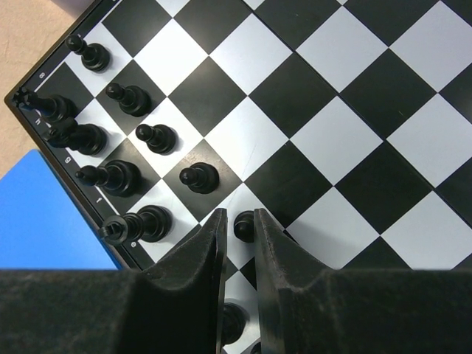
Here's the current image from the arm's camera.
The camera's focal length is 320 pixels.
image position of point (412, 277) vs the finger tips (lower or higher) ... lower
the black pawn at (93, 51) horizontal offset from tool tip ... left: 8 centimetres
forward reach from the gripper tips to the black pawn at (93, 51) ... 8 centimetres
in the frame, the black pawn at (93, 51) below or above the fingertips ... above
